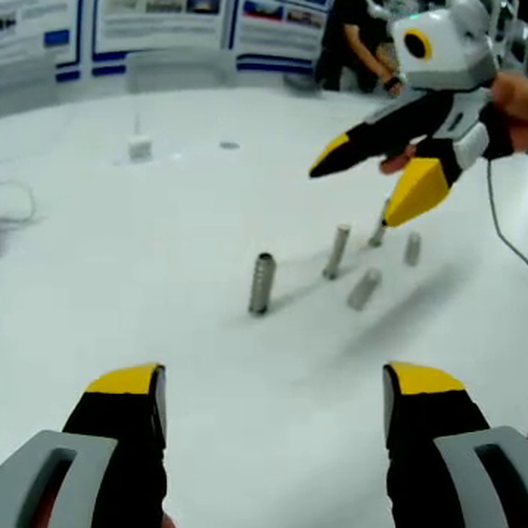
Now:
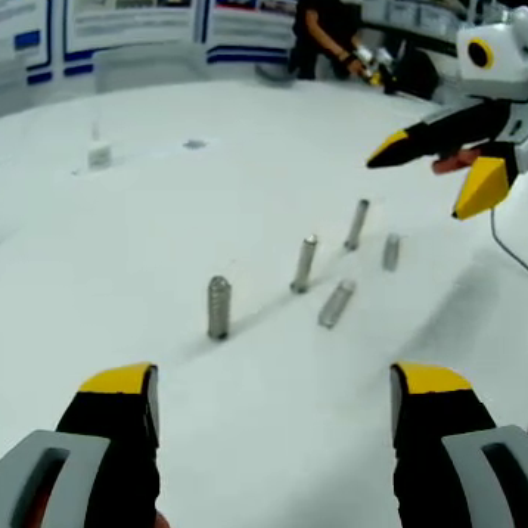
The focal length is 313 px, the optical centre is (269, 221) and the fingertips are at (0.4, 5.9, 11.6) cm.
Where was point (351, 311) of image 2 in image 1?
[376, 300]
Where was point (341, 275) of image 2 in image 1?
[368, 265]
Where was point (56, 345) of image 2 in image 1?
[95, 322]
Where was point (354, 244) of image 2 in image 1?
[378, 241]
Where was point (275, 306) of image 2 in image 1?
[309, 288]
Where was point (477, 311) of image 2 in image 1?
[488, 310]
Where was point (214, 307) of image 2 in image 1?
[258, 282]
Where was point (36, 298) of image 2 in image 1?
[77, 275]
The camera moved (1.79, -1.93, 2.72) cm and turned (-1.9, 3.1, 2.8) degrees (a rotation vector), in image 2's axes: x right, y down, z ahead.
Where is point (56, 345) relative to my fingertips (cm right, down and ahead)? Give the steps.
Match in image 1: (95, 322)
Lens distortion: too large to triangulate
Estimated depth: about 18.5 cm
Right of the camera: about -16.2 cm
Down from the camera: about 9.5 cm
Offset = (right, down, depth) - fingertips = (-16.2, 9.5, 18.5) - (0.4, 5.9, 11.6) = (-16.6, 3.6, 6.9) cm
Between the fingers? no
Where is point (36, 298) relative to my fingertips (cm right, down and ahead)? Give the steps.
Match in image 1: (77, 275)
Lens distortion: too large to triangulate
Estimated depth: about 21.5 cm
Right of the camera: about -20.6 cm
Down from the camera: about 6.8 cm
Offset = (right, down, depth) - fingertips = (-20.6, 6.8, 21.5) - (0.4, 5.9, 11.6) = (-21.0, 0.9, 9.9) cm
Between the fingers? no
